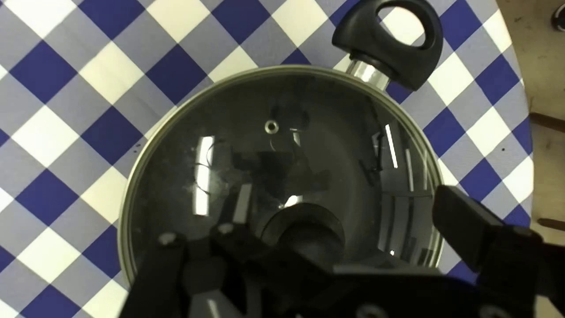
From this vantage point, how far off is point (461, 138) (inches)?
Approximately 14.8 inches
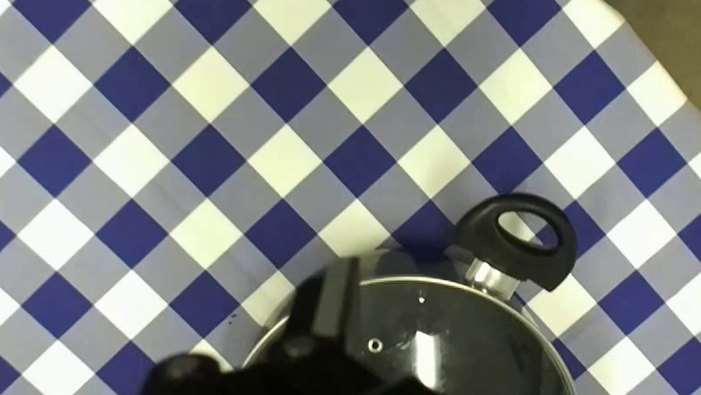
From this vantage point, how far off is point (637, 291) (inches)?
Approximately 20.5 inches
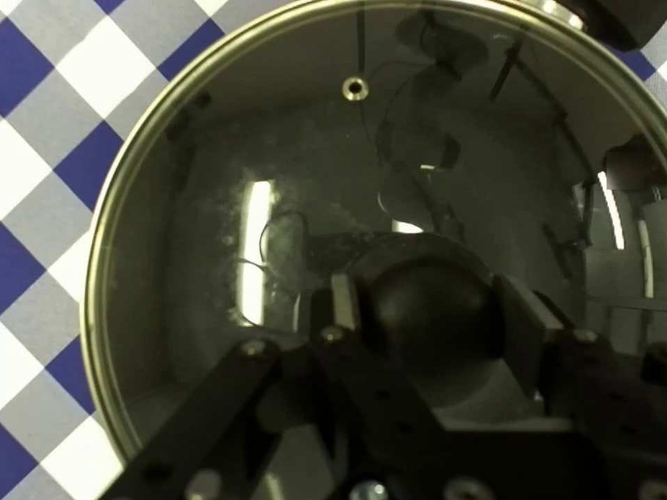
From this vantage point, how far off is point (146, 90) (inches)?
Approximately 11.7 inches
